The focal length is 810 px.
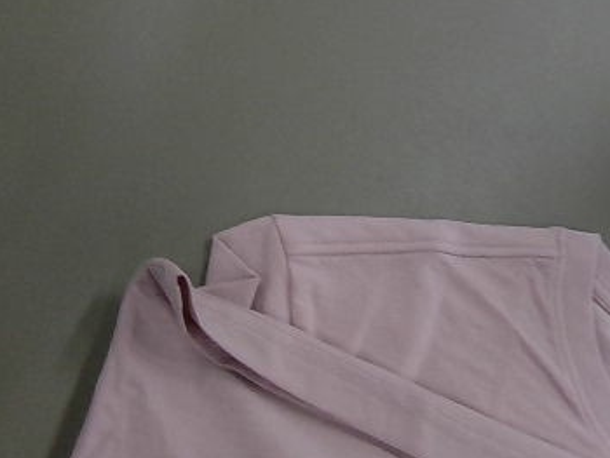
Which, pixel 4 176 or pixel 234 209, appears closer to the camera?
pixel 4 176

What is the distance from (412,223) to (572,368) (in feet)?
0.30

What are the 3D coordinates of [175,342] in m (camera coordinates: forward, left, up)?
(0.269, 0.042, -0.037)

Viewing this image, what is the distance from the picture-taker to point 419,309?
1.006 feet

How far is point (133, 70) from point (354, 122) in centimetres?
8.7

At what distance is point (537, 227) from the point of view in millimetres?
344

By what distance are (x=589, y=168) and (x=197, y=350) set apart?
8.14 inches

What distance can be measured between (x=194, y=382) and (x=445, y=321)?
0.329 feet

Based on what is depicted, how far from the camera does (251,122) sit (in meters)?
0.31

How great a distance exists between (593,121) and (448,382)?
16.1 cm

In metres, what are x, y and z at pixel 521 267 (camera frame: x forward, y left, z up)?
(0.333, -0.091, -0.016)

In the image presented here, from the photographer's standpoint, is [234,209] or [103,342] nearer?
[103,342]

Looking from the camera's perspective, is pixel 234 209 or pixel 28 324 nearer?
pixel 28 324

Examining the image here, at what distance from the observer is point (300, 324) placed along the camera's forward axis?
287 millimetres

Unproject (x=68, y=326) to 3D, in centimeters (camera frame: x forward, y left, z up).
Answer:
(25.9, 7.3, -3.0)

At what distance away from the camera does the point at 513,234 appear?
1.108 ft

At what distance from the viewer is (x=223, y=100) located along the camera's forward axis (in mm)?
309

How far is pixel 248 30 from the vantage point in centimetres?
32.4

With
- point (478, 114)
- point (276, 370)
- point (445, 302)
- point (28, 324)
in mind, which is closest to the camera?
point (28, 324)

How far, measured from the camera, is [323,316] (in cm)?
29.1

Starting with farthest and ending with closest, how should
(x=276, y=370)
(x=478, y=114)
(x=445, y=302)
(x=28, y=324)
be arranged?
(x=478, y=114)
(x=445, y=302)
(x=276, y=370)
(x=28, y=324)

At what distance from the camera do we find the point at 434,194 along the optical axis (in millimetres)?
330

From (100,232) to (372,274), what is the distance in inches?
3.87
